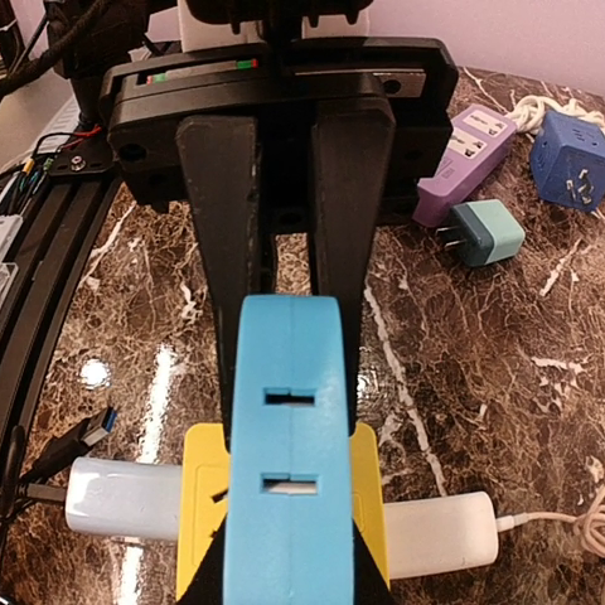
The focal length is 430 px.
Query: Towing the yellow block seen at column 204, row 484 and the dark-blue cube plug seen at column 574, row 163 away from the lens together, is the yellow block seen at column 204, row 484 the trailing one?
Result: yes
Query: Is the list [the yellow block seen at column 204, row 484, the teal plug seen at column 484, row 233] already sorted by image x from largest to smallest, with x growing rightward?
Result: no
Query: Which would be the incorrect pick if the instruction was 'take the one on the right in this view', the dark-blue cube plug seen at column 574, row 163 or the purple power strip?
Result: the purple power strip
Query: With the origin at the yellow block seen at column 204, row 484 and x increasing to the left in the image, is the dark-blue cube plug seen at column 574, row 163's x coordinate positive or negative?
Result: negative
Query: If someone wrongly assumed the teal plug seen at column 484, row 233 and the yellow block seen at column 204, row 484 were equally far from the camera, would they underestimate or overestimate how big the teal plug seen at column 484, row 233 is compared with the yellow block seen at column 204, row 484?
Result: underestimate
Query: From the camera's view, if a tape measure were pulled out from the purple power strip to reach the gripper, which way would it extend, right or left?
Result: left
